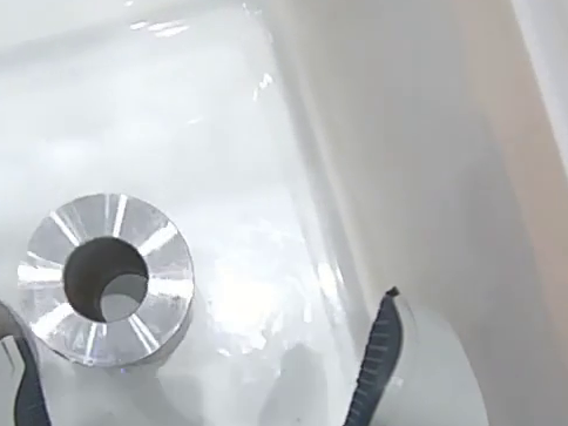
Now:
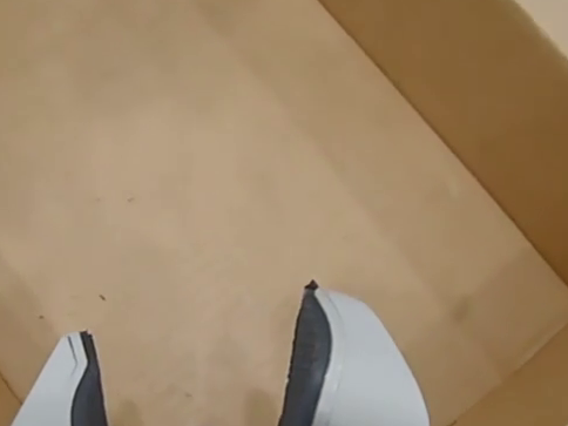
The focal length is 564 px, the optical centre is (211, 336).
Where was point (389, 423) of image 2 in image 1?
moved
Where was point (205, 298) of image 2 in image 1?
out of view
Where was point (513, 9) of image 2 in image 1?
out of view
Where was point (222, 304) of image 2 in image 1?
out of view
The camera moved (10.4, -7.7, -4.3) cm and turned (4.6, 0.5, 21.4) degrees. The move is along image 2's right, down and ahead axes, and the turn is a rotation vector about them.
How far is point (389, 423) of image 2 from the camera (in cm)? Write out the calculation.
Same point in image 1: it moved, so can't triangulate
Estimated depth ≈ 9.8 cm
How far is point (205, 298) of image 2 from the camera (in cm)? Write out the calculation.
Same point in image 1: out of view, so can't triangulate
Estimated depth ≈ 22.1 cm
